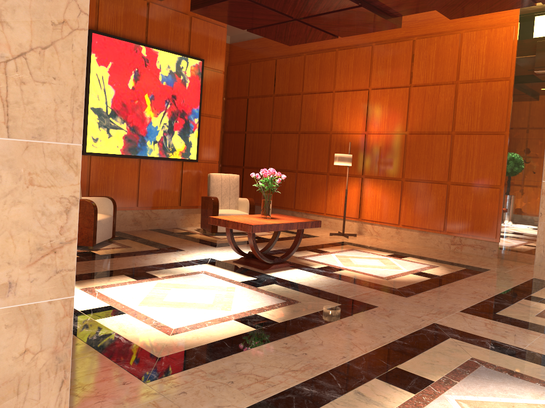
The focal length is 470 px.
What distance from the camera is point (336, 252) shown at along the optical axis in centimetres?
666

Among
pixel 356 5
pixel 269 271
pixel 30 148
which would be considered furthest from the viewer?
pixel 356 5

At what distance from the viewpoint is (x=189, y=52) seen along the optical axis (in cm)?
782

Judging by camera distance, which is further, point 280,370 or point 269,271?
point 269,271

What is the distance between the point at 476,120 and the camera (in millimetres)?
7260

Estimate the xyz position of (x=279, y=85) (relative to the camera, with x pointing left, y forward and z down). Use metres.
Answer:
(-0.15, 10.09, -2.13)

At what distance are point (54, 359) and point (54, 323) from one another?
5.7 inches

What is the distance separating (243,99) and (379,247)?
16.9 ft

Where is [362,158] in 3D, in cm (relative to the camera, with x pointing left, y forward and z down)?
(-165, 865, -50)

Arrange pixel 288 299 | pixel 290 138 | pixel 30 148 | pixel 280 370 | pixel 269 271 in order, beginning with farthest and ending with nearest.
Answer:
1. pixel 290 138
2. pixel 269 271
3. pixel 288 299
4. pixel 280 370
5. pixel 30 148

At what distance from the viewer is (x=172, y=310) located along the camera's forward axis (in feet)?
11.9

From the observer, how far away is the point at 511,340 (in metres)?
3.46

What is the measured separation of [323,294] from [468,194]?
3.99 m

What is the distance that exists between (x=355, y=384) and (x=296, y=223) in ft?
9.40

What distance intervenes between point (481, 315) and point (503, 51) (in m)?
4.59

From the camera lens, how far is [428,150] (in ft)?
25.5

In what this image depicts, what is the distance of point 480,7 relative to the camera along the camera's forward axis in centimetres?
582

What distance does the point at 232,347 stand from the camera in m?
2.98

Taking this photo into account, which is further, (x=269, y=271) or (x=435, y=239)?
(x=435, y=239)

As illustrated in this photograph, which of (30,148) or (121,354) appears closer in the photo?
(30,148)

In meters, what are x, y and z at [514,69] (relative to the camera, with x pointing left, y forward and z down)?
(-3.56, 6.92, -1.70)

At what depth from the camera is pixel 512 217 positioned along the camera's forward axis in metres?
6.92

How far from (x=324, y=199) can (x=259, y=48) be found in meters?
3.86
